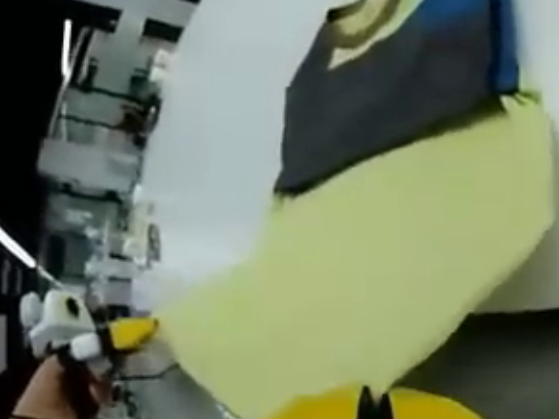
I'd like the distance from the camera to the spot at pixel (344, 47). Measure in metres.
0.409 m
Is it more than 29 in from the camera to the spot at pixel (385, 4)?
no
